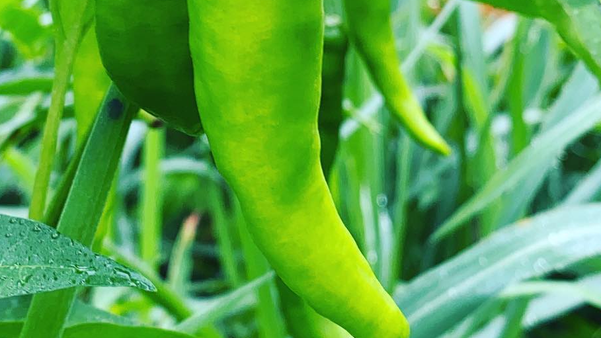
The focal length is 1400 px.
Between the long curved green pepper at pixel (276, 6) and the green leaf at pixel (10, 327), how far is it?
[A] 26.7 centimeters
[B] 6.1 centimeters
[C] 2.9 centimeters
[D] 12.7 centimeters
[D] 12.7 centimeters
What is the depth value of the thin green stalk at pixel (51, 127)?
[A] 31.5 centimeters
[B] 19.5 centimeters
[A] 31.5 centimeters
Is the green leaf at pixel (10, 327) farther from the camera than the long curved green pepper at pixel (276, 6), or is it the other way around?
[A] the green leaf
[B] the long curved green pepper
[A] the green leaf
